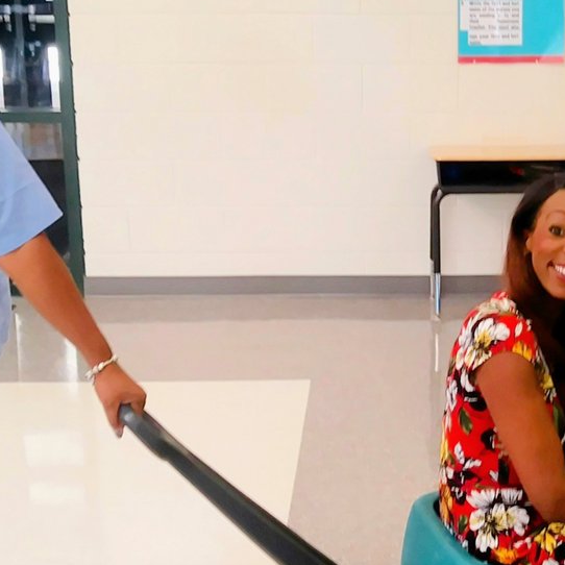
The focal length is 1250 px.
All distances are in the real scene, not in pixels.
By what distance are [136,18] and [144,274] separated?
1.01 m

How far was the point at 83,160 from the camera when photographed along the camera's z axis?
16.2ft

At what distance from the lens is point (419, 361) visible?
13.8 ft

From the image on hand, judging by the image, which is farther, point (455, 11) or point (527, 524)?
point (455, 11)

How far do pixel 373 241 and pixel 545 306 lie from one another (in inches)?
117

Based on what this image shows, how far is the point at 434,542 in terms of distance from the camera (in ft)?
6.72

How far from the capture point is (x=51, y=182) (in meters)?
5.38

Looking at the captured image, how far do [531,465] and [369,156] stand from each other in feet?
10.3

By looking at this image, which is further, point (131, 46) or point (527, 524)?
point (131, 46)

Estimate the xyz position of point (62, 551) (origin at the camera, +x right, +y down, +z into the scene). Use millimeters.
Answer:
(-501, 612, 2828)

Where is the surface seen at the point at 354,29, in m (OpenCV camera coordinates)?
(0.28, -0.97, 4.81)

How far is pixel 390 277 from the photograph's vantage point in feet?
16.5

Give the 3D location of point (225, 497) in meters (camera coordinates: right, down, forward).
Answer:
(-0.08, 0.32, 1.85)

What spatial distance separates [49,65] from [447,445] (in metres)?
3.38

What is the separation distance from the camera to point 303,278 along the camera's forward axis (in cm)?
504

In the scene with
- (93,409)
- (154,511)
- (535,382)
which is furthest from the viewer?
(93,409)

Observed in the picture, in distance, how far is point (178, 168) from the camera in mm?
4938

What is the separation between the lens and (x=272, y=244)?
5005mm

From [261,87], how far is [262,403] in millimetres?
1555

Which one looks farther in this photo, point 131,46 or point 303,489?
point 131,46

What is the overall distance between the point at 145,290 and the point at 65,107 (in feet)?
2.60

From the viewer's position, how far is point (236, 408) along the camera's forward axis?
3767 millimetres

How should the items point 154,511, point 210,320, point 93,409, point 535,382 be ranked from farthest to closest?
point 210,320, point 93,409, point 154,511, point 535,382
